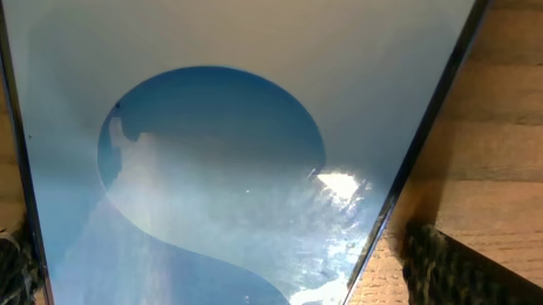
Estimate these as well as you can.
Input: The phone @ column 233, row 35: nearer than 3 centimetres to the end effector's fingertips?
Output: Nope
